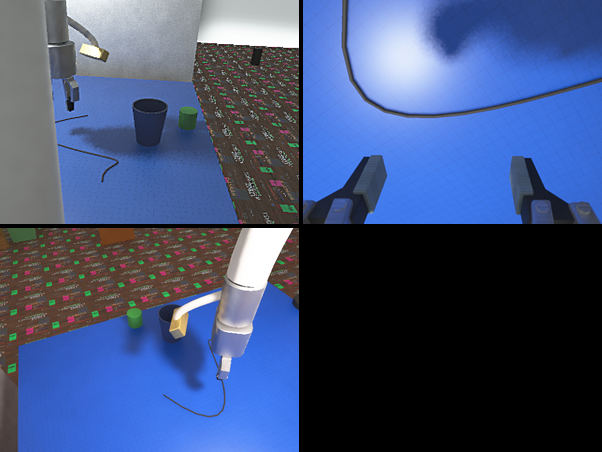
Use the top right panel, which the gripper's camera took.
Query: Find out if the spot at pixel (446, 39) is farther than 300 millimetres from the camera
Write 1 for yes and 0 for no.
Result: 0
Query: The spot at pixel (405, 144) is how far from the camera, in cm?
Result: 22.4 centimetres.
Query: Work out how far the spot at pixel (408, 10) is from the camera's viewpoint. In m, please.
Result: 0.162 metres.
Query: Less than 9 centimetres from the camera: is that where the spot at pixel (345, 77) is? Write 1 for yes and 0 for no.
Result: 0
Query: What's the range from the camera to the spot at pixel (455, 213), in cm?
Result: 27.3 centimetres.
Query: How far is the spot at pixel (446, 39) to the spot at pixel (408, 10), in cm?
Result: 3.0 centimetres.
